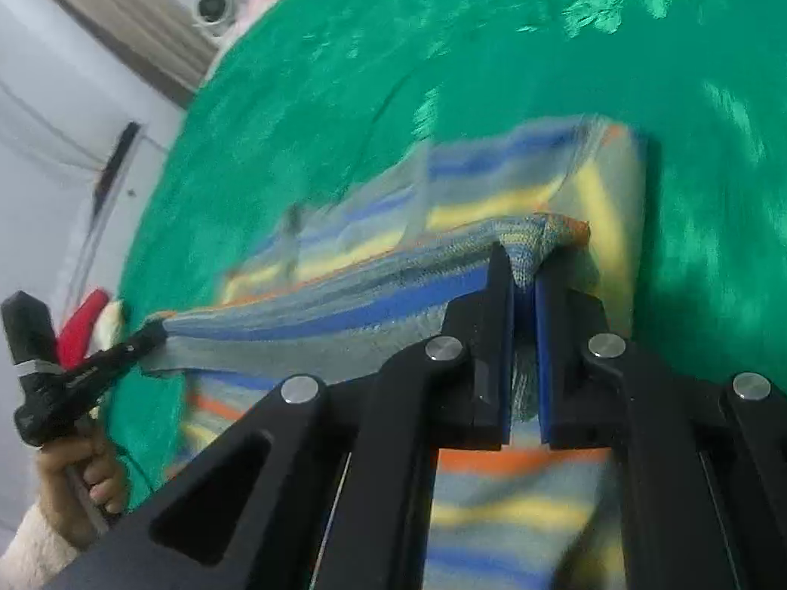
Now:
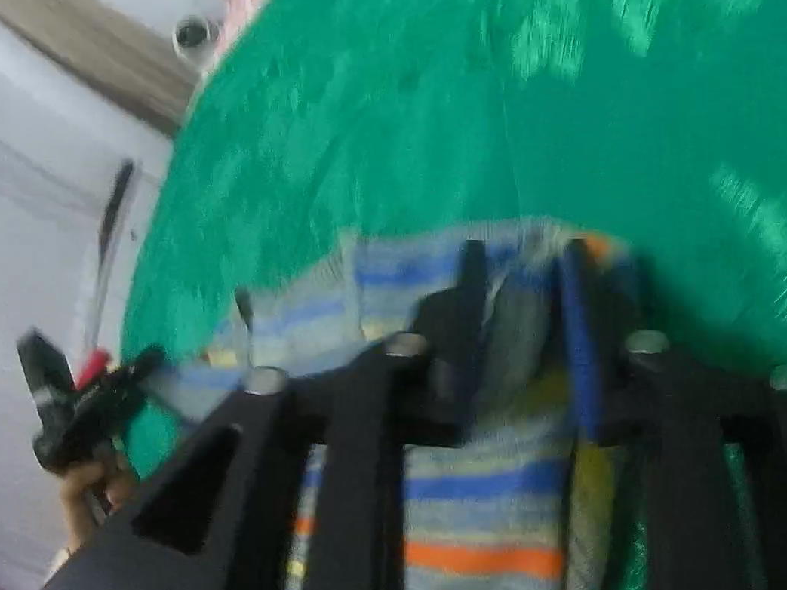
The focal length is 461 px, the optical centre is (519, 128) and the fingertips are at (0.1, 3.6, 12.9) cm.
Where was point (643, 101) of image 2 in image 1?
[660, 51]
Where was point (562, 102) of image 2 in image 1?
[602, 49]
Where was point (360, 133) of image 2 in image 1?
[421, 80]
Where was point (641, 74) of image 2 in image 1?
[658, 30]
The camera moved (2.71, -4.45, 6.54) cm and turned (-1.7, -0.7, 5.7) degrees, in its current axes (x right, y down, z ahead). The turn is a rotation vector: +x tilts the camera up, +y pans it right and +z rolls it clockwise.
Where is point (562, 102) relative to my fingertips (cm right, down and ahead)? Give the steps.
Match in image 1: (602, 49)
Lens distortion: small
Without the rotation = (602, 49) rotated by (1.7, 0.7, -5.7) degrees = (599, 26)
Parallax in y = 26 − 102 = -76 px
Pixels from centre = 26 − 128 = -102 px
Depth = (focal length × move down − pixels from centre × move ahead) / parallax = (461 × (-4.45) − (-102) × 6.54) / (-76) = (-2051.45 − (-667.08)) / (-76) = -1384.37 / (-76) = 18.2 cm
Right of the camera = (x − centre x) × depth / focal length = (562 − 519) × 18.2 / 461 = 1.7 cm
Down from the camera = (y − centre y) × depth / focal length = (102 − 128) × 18.2 / 461 = -1.0 cm
Offset = (right, down, depth) − fingertips = (1.7, -1.0, 18.2) − (0.1, 3.6, 12.9) = (1.6, -4.6, 5.3) cm
Is that point where the fingertips would close? no
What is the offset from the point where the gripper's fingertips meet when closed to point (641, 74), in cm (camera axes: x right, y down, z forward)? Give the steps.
Match in image 1: (658, 30)
Lens distortion: too large to triangulate
Depth ≈ 16.0 cm
Right of the camera ≈ 4.4 cm
Down from the camera ≈ -1.9 cm
Offset = (right, down, depth) − fingertips = (4.4, -1.9, 16.0) − (0.1, 3.6, 12.9) = (4.3, -5.5, 3.1) cm
Is that point where the fingertips would close? no
